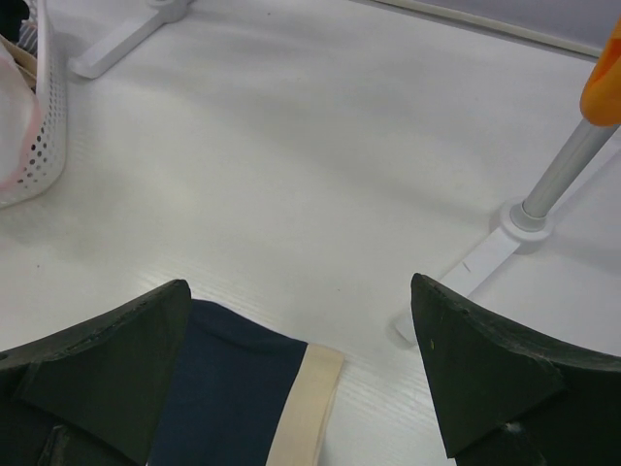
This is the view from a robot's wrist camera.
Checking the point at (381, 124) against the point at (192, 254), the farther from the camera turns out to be the point at (381, 124).
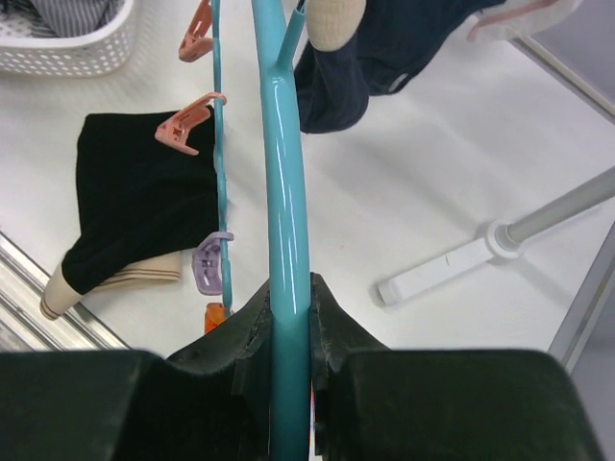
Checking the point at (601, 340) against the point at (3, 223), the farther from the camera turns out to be the point at (601, 340).
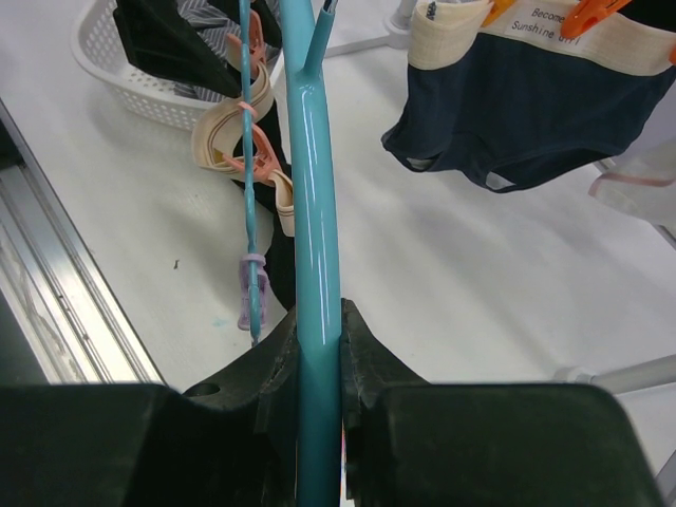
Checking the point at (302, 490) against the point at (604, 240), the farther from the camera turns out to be the point at (604, 240).
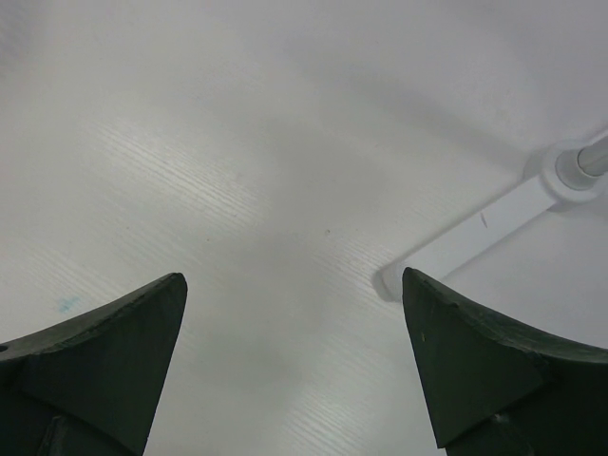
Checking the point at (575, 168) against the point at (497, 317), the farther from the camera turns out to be the point at (575, 168).
